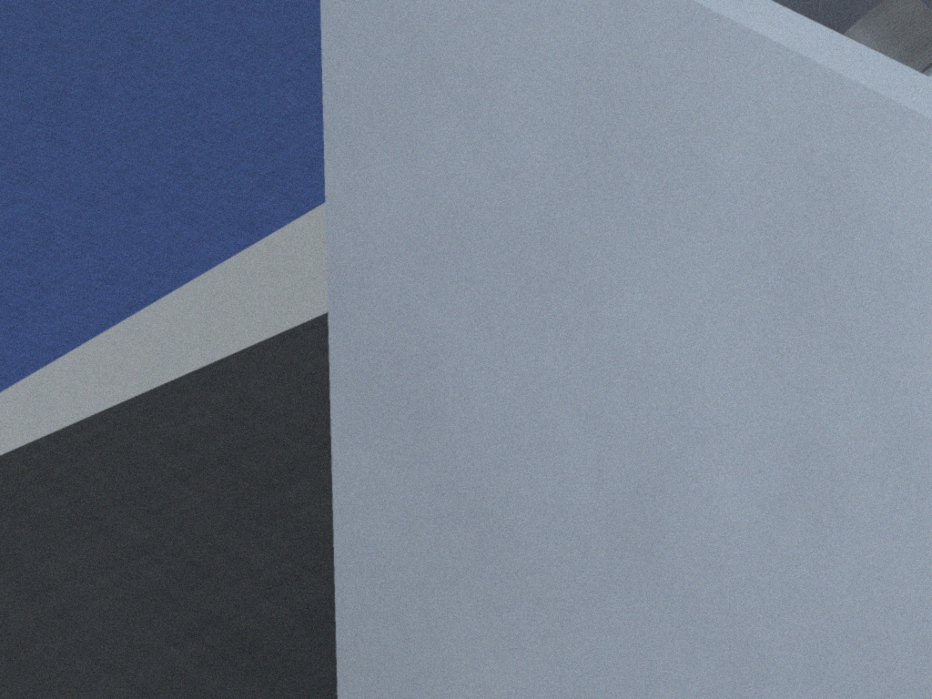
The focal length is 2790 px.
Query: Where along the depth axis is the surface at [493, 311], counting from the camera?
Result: 0.457 meters
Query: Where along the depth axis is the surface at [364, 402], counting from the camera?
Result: 0.503 meters
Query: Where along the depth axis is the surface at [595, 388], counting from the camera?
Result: 0.439 meters
